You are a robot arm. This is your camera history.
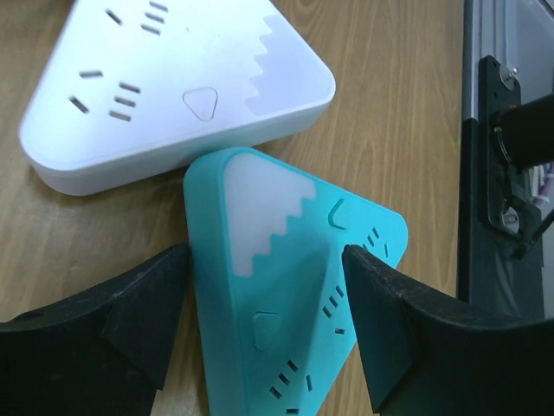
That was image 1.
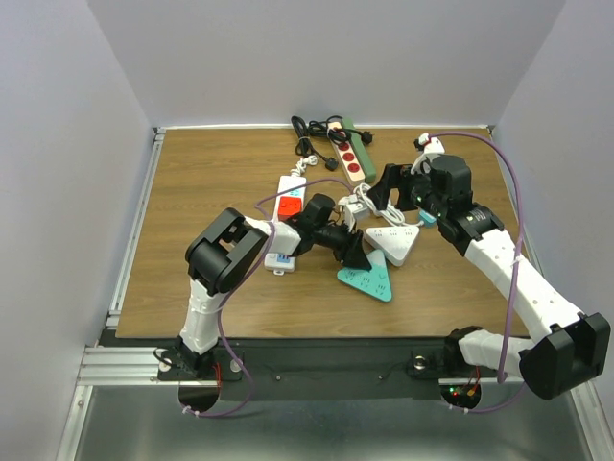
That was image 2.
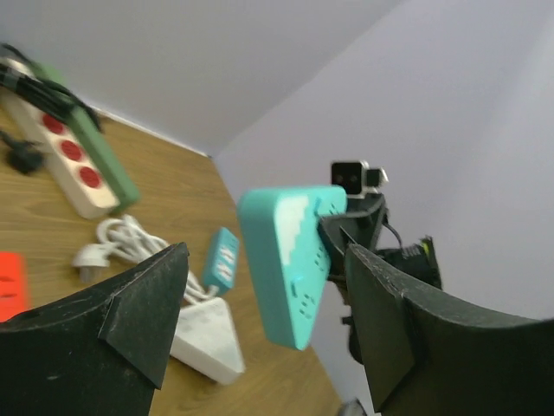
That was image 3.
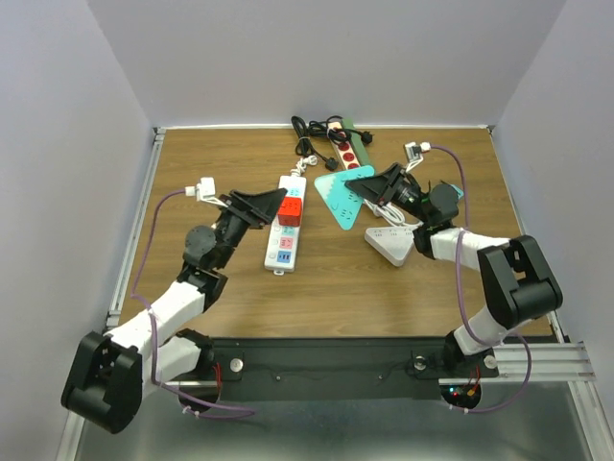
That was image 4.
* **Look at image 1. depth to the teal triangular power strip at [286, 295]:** 6 inches.
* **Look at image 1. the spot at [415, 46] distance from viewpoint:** 12 inches.
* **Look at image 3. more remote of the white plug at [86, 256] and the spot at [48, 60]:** The spot at [48, 60].
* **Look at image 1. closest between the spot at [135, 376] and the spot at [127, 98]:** The spot at [135, 376].
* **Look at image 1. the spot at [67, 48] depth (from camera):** 5 inches.
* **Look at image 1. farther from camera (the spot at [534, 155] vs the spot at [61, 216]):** The spot at [534, 155].
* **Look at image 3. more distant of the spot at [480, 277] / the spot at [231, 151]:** The spot at [231, 151].
